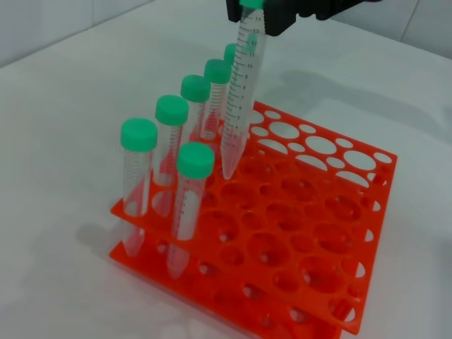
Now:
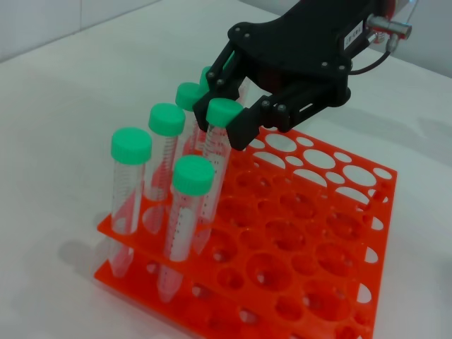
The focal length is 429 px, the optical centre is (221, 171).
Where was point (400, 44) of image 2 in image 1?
[407, 29]
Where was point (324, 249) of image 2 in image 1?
[322, 229]
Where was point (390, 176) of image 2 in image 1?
[390, 160]
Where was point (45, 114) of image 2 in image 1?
[61, 107]
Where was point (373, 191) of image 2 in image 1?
[373, 174]
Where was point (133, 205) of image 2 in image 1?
[142, 189]
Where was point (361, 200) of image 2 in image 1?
[363, 184]
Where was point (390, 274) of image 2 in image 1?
[388, 253]
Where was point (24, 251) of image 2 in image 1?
[45, 234]
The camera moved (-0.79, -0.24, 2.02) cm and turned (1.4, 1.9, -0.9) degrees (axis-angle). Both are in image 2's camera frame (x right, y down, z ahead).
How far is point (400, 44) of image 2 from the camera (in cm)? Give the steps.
In image 1: (407, 29)
Lens distortion: small
With the camera's turn undone = (407, 29) rotated by (-1.4, -1.9, 0.9) degrees = (391, 45)
Disparity in x = 391 − 400 = -9 px, too small to triangulate
Estimated depth ≈ 81.6 cm
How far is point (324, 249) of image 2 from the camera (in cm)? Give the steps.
In image 1: (322, 229)
Lens distortion: small
With the camera's turn undone = (322, 229) rotated by (-1.4, -1.9, 0.9) degrees = (306, 241)
Disparity in x = 306 − 324 = -18 px
Pixels from centre = 306 − 221 = 85 px
Depth = (focal length × move right − pixels from centre × move ahead) ÷ disparity = (429 × (-0.79) − 85 × 2.02) ÷ (-18) = (-338.91 − 171.7) ÷ (-18) = -510.61 ÷ (-18) = 28.4 cm
